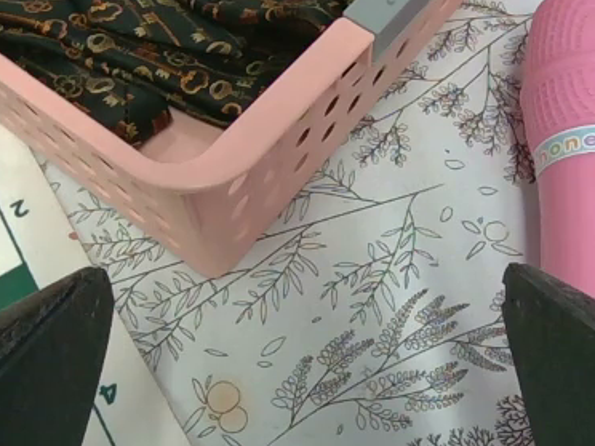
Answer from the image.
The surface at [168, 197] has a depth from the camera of 17 centimeters.
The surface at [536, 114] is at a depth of 23 centimeters.
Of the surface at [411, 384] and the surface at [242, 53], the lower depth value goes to the surface at [411, 384].
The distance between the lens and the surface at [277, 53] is 24 centimeters.
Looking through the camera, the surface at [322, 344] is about 22 centimeters away.
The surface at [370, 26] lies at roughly 17 centimeters from the camera.
